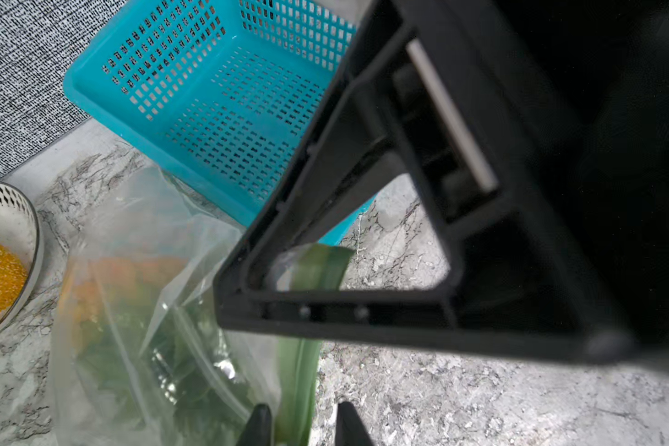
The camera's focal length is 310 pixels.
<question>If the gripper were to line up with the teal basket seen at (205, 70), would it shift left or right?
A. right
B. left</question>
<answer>B</answer>
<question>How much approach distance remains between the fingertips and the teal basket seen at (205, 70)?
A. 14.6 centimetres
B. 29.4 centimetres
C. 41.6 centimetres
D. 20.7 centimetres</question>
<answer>C</answer>
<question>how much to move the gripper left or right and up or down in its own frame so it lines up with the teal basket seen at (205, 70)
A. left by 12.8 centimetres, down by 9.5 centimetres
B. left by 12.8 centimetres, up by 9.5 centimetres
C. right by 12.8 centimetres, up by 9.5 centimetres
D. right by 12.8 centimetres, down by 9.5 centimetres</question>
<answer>B</answer>
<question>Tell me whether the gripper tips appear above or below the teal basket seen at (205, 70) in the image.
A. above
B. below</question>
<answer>B</answer>
